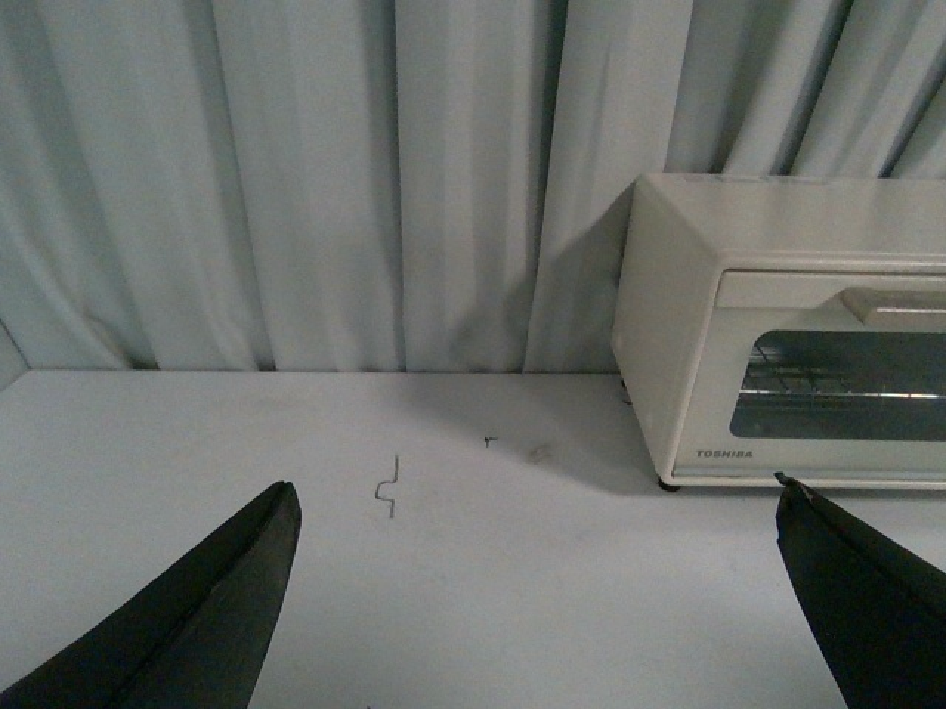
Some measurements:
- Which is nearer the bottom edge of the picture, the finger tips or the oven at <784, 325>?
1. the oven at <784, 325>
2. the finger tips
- 2.
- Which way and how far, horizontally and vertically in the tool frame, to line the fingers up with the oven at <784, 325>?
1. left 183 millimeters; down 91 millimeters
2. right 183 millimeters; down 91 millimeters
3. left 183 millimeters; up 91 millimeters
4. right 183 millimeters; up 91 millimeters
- 2.
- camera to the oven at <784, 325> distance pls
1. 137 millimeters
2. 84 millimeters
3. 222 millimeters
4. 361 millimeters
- 4.
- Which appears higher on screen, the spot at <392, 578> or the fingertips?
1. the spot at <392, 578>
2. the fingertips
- 2.
